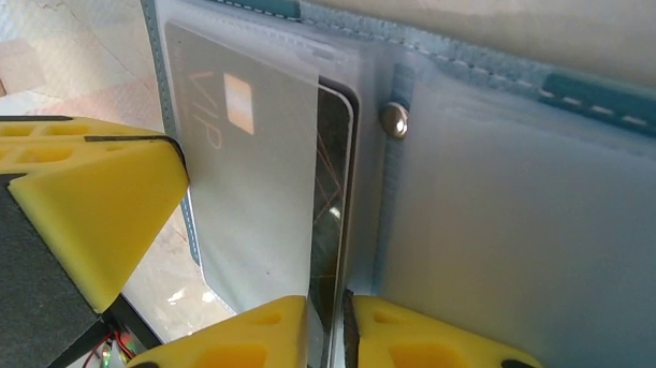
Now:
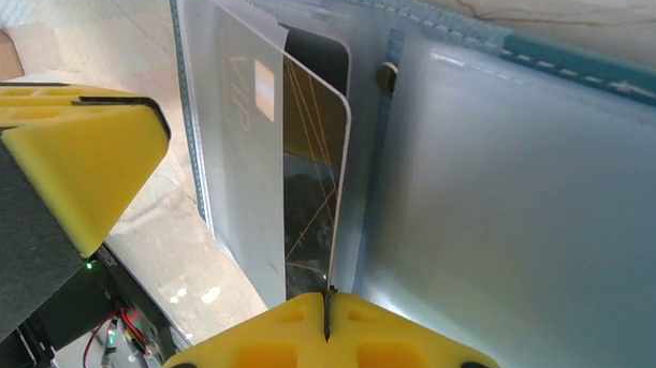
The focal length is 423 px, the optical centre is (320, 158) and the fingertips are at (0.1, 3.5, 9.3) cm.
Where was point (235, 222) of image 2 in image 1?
[225, 263]
